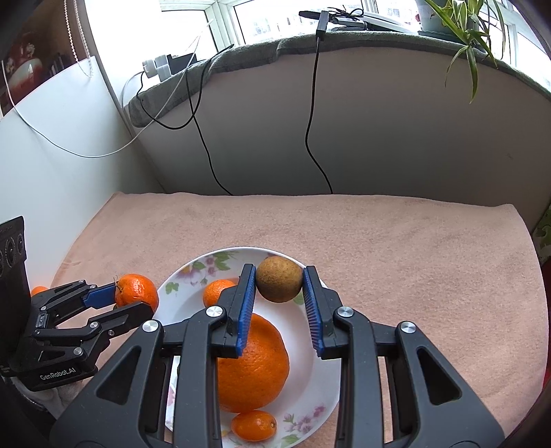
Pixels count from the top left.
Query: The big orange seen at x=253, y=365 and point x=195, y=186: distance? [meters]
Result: Roughly 0.505 m
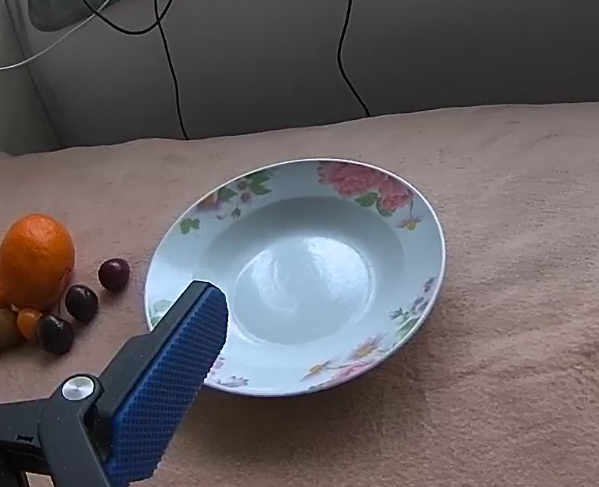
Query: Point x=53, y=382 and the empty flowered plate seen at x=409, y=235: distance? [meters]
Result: Roughly 0.254 m
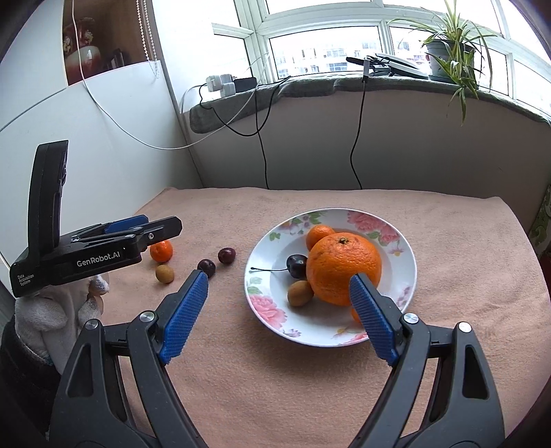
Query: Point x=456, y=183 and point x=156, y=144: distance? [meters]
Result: Roughly 0.798 m
